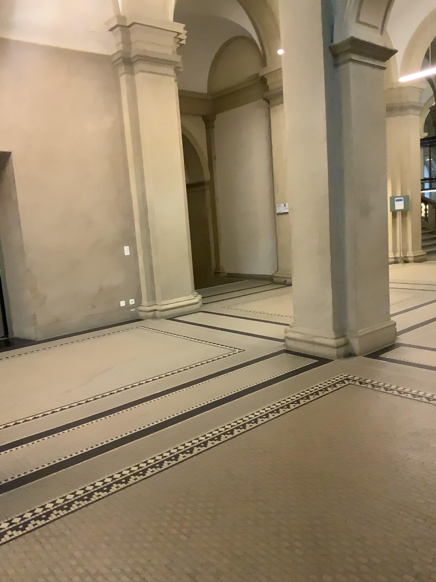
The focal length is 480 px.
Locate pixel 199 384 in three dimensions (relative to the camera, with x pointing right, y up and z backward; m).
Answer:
(-0.17, -0.96, -4.66)

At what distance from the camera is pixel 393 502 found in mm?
2551

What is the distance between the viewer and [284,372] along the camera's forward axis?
475 centimetres

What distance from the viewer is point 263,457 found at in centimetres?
314

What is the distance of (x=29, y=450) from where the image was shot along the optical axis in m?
3.46

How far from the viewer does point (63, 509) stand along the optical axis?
8.90ft

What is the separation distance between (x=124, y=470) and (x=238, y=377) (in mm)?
1870

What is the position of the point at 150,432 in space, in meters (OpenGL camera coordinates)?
(-0.51, -1.12, -3.66)

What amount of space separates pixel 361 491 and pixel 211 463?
94cm

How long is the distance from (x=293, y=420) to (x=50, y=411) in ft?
6.88

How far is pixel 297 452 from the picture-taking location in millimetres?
3156

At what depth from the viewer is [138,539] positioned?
240cm

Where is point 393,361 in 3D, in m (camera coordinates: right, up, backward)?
(1.73, -0.75, -4.73)

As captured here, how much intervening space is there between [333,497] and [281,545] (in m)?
0.48

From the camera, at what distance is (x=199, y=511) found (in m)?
2.59

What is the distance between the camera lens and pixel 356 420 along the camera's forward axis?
3559 mm
